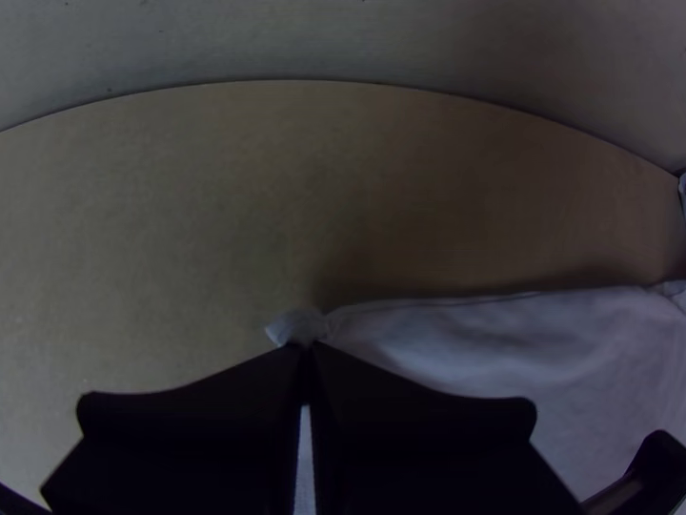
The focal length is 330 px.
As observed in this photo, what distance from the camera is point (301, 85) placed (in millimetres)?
179

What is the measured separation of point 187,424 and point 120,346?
0.124 m

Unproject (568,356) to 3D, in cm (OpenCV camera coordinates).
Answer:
(12.5, 5.2, 14.3)

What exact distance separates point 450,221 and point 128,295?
0.539ft

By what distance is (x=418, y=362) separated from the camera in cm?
13.6

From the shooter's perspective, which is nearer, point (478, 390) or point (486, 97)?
point (478, 390)

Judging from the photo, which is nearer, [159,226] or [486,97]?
[159,226]

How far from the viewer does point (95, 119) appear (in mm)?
158

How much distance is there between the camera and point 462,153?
0.178 m

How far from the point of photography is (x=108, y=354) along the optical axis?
12.3 centimetres

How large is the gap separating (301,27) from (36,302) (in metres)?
0.218

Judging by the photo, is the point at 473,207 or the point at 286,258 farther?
the point at 473,207

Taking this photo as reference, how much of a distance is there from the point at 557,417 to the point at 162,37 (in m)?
0.314

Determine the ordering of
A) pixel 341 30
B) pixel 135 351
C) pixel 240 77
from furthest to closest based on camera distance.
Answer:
pixel 240 77 > pixel 341 30 > pixel 135 351

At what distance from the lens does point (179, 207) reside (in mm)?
148

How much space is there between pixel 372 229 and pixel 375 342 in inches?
2.11

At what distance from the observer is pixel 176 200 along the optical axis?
0.489 ft

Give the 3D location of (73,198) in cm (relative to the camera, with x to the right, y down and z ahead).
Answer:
(-15.4, -3.5, 14.2)

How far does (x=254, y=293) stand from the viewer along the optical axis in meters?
0.141

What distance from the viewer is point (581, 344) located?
146mm

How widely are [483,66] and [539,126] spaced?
64 millimetres

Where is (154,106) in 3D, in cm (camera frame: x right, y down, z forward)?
(-11.3, -9.5, 16.4)

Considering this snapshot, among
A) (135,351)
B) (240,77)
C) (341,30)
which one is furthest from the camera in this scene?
(240,77)
